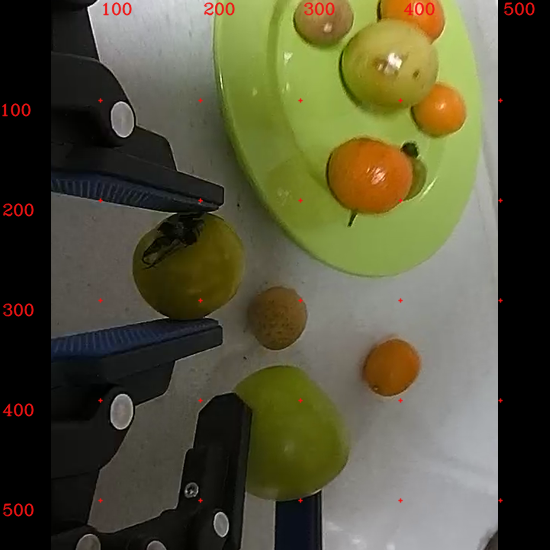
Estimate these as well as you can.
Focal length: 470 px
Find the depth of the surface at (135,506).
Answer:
Around 0.187 meters.
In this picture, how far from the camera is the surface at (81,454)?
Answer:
Around 0.070 meters.
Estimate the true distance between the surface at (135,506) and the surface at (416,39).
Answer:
Around 0.255 meters.
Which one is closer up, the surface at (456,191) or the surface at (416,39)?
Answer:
The surface at (416,39).
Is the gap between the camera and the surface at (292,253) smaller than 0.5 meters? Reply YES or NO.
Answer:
YES.
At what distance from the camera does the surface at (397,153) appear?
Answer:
Around 0.210 meters.
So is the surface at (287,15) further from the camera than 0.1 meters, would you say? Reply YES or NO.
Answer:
YES.
